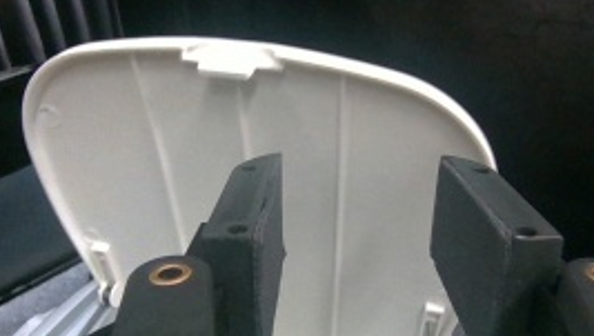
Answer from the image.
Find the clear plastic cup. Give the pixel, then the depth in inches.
clear plastic cup not visible
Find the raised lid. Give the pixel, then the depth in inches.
(179, 136), 6.6 inches
